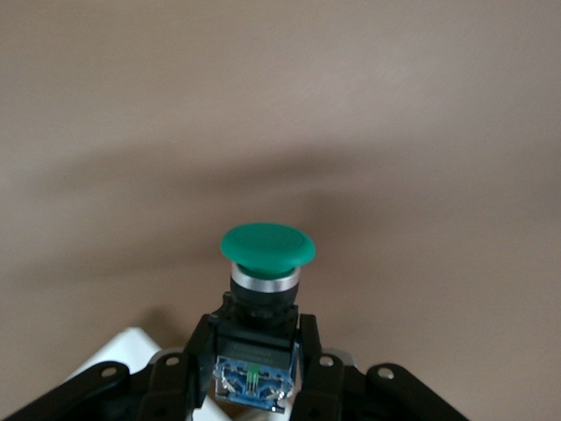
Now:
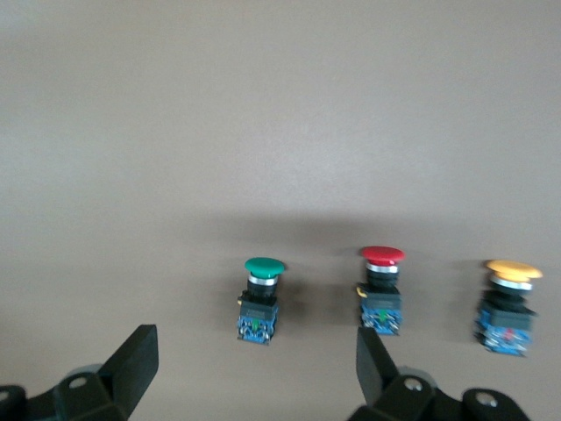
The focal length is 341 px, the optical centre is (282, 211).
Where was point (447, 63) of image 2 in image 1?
out of view
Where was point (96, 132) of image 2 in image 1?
[291, 74]
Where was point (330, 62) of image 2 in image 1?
out of view
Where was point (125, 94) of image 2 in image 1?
[317, 22]
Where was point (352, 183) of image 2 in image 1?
out of view
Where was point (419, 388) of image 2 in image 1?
on the gripper
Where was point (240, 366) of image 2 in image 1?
[485, 277]
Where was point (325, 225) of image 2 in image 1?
out of view
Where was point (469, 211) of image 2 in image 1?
out of view
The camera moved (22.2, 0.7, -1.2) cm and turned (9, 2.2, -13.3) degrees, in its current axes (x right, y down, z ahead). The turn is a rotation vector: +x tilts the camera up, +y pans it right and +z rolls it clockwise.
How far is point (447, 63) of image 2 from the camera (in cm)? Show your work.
Match in image 1: out of view, so can't triangulate
Estimated depth ≈ 31.7 cm
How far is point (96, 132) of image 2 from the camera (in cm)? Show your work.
Match in image 1: (291, 74)
Lens distortion: small
Without the rotation = (291, 74) rotated by (-9, -2.2, 13.3) degrees = (302, 137)
Shift in x = 302 - 96 = 206 px
Pixels from centre = 302 - 282 = 20 px
Depth = (focal length * move right - pixels from centre * move ahead) / shift = (341 * 22.2 - 20 * (-1.2)) / 206 = (7570.2 - (-24)) / 206 = 7594.2 / 206 = 36.9 cm
